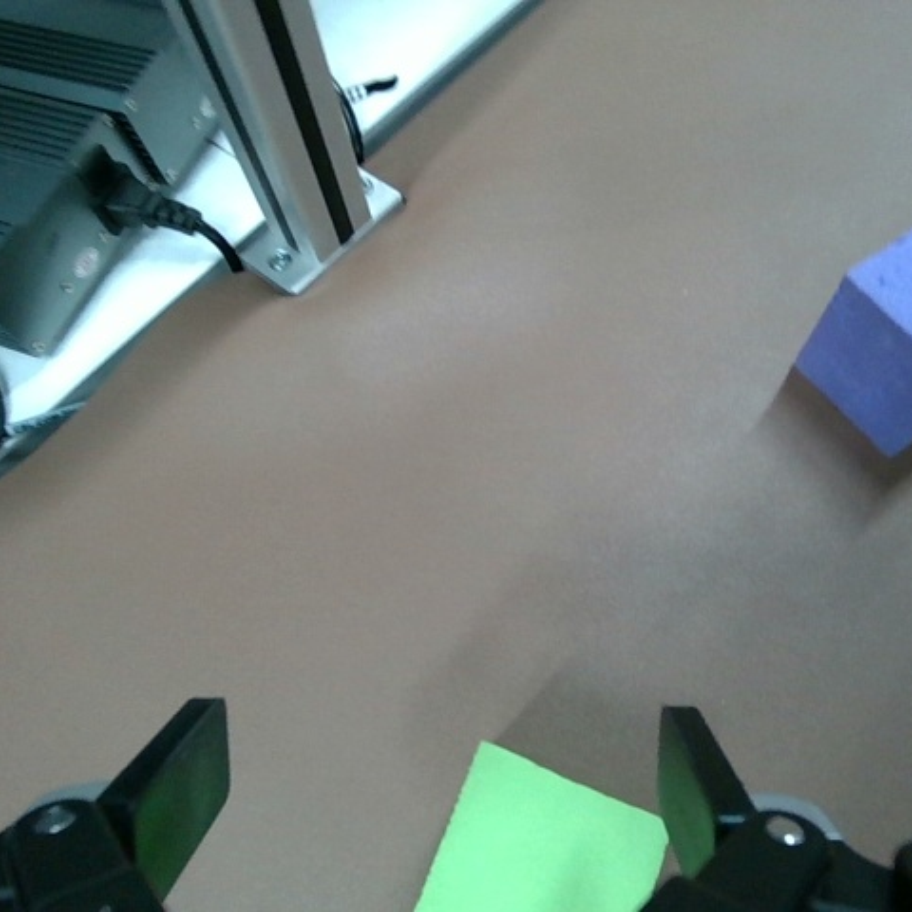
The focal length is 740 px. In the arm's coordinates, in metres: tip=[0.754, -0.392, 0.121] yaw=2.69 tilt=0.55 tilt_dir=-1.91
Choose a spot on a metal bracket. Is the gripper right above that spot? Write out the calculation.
Metal bracket: pixel (323, 238)
Going straight down, the gripper lands at: (471, 763)
Offset right in the picture ≈ -0.074 m
Offset up in the picture ≈ 0.241 m
Picture right, in the arm's axes = (cos(yaw), sin(yaw)) = (cos(2.69), sin(2.69)) = (-0.900, 0.436)
Picture up, in the arm's axes = (-sin(yaw), cos(yaw)) = (-0.436, -0.900)
Move = offset right * picture right + offset up * picture up = -0.074 * (-0.900, 0.436) + 0.241 * (-0.436, -0.900) = (-0.038, -0.249) m
Goal = tip + move = (0.754, -0.392) + (-0.038, -0.249) = (0.716, -0.641) m
Distance to move = sqrt((-0.038)^2 + (-0.249)^2) = 0.252 m
Lined up (within 0.02 m)? 0.252 >= 0.02, so no
